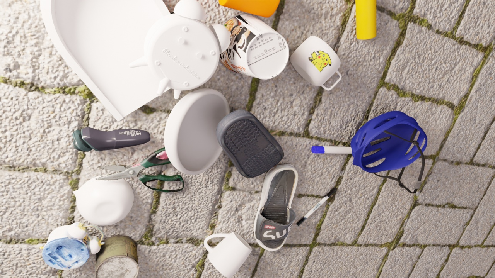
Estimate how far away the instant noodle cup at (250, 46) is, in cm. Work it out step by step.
Edges: (220, 54), (289, 54)
Actual span across the line of sight ≈ 13.3 cm
Span in pixels = 289 - 220 = 69 px
Focal length ≈ 350 px
Depth = focal length · actual span / span in pixels = 350 · 13.3 / 69 = 67.5 cm
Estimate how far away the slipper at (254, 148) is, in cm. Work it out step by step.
Edges: (226, 115), (267, 171)
Actual span across the line of sight ≈ 15.2 cm
Span in pixels = √((267 - 226)² + (171 - 115)²) = 69 px
Depth = focal length · actual span / span in pixels = 350 · 15.2 / 69 = 77.1 cm
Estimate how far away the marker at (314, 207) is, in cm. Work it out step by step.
Edges: (297, 225), (336, 187)
Actual span across the line of sight ≈ 15.2 cm
Span in pixels = √((336 - 297)² + (225 - 187)²) = 54 px
Depth = focal length · actual span / span in pixels = 350 · 15.2 / 54 = 98.5 cm
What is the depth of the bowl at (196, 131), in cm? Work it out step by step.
Edges: (197, 89), (196, 174)
Actual span across the line of sight ≈ 17.2 cm
Span in pixels = √((197 - 196)² + (174 - 89)²) = 85 px
Depth = focal length · actual span / span in pixels = 350 · 17.2 / 85 = 70.8 cm
